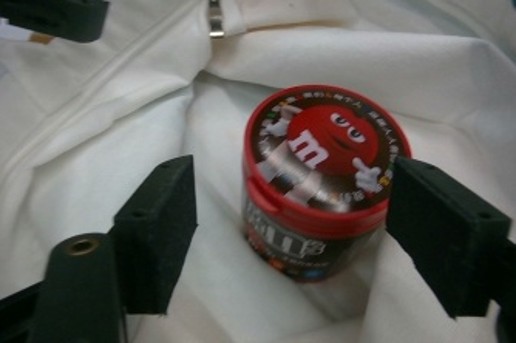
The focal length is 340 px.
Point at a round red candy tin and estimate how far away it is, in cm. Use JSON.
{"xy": [326, 141], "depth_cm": 12.4}
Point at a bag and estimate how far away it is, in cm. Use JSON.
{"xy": [442, 42], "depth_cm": 16.4}
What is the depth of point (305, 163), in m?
0.118
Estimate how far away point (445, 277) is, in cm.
7.4
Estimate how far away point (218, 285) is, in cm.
15.8
